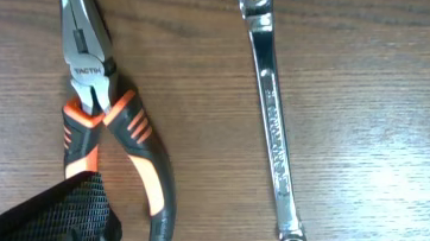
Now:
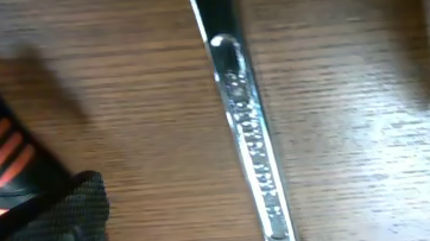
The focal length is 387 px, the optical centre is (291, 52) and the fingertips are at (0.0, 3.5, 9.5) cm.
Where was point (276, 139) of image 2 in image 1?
[287, 135]
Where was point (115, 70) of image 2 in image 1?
[205, 86]
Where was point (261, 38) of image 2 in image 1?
[284, 75]
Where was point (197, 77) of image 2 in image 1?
[249, 93]
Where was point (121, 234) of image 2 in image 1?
[184, 195]
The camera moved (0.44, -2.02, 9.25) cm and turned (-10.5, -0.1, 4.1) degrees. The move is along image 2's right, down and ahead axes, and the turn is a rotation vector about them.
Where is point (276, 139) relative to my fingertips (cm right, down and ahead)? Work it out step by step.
Match in image 1: (287, 135)
Lens distortion: small
With the camera's turn undone = (287, 135) rotated by (10.5, 0.1, -4.1) degrees = (291, 63)
Shift in y = 63 - 139 = -76 px
Pixels from centre = 63 - 52 = 11 px
Depth = (focal length * move down - pixels from centre * move ahead) / shift = (387 * (-2.02) - 11 * 9.25) / (-76) = (-781.74 - 101.75) / (-76) = -883.49 / (-76) = 11.6 cm
Right of the camera = (x - centre x) * depth / focal length = (276 - 291) * 11.6 / 387 = -0.4 cm
Down from the camera = (y - centre y) * depth / focal length = (139 - 52) * 11.6 / 387 = 2.6 cm
Offset = (right, down, depth) - fingertips = (-0.4, 2.6, 11.6) - (0.0, 3.5, 9.5) = (-0.4, -0.9, 2.1) cm
Is that point where the fingertips would close? no
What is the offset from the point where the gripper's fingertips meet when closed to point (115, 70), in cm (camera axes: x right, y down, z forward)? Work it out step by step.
Match in image 1: (205, 86)
Lens distortion: small
With the camera's turn undone = (205, 86) rotated by (10.5, 0.1, -4.1) degrees = (206, 21)
Shift in x = 206 - 115 = 91 px
Pixels from centre = 206 - 291 = -85 px
Depth = (focal length * move right - pixels from centre * move ahead) / shift = (387 * 0.44 - (-85) * 9.25) / 91 = (170.28 - (-786.25)) / 91 = 956.53 / 91 = 10.5 cm
Right of the camera = (x - centre x) * depth / focal length = (115 - 291) * 10.5 / 387 = -4.8 cm
Down from the camera = (y - centre y) * depth / focal length = (70 - 52) * 10.5 / 387 = 0.5 cm
Offset = (right, down, depth) - fingertips = (-4.8, 0.5, 10.5) - (0.0, 3.5, 9.5) = (-4.8, -3.0, 1.0) cm
Is that point where the fingertips would close? no
